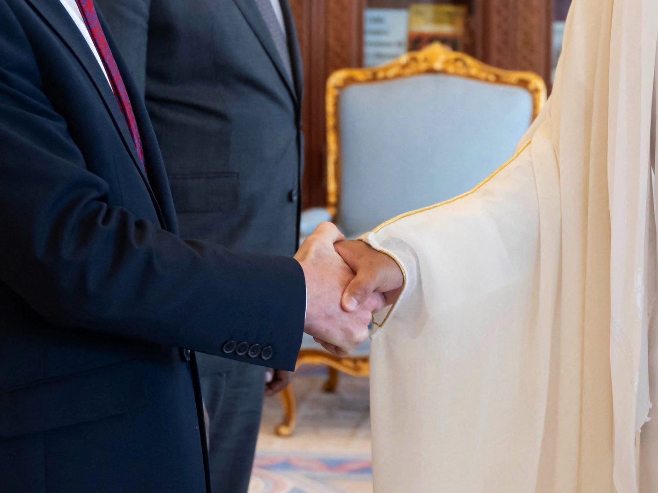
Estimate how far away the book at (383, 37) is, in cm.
441.8
